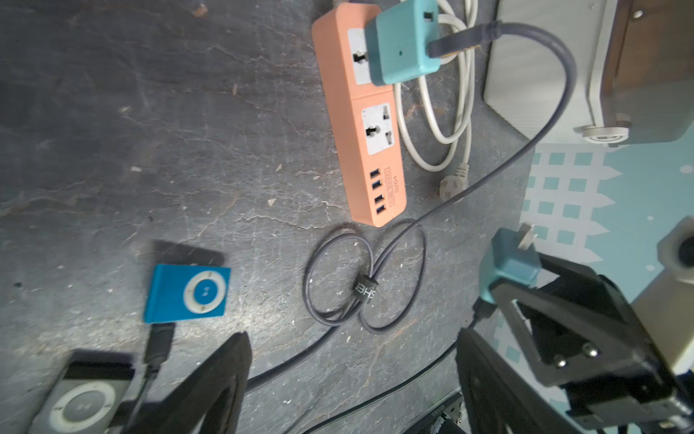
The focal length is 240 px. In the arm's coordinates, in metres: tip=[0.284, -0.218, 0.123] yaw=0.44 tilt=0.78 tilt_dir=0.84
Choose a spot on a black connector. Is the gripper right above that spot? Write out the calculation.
Black connector: at (161, 344)
Going straight down, the gripper lands at: (248, 263)
Offset right in the image ≈ -0.055 m
Offset up in the image ≈ -0.027 m
Image right, in the arm's axes = (cos(yaw), sin(yaw)) = (cos(0.44), sin(0.44)) = (0.905, 0.426)
Image up, in the arm's axes = (-sin(yaw), cos(yaw)) = (-0.426, 0.905)
Move = offset right * image right + offset up * image up = -0.055 * (0.905, 0.426) + (-0.027) * (-0.426, 0.905) = (-0.038, -0.048) m
Goal = tip + move = (0.284, -0.218) + (-0.038, -0.048) = (0.246, -0.266) m
Distance to move = sqrt((-0.038)^2 + (-0.048)^2) = 0.061 m
Lined up (within 0.02 m)? 0.061 >= 0.02, so no
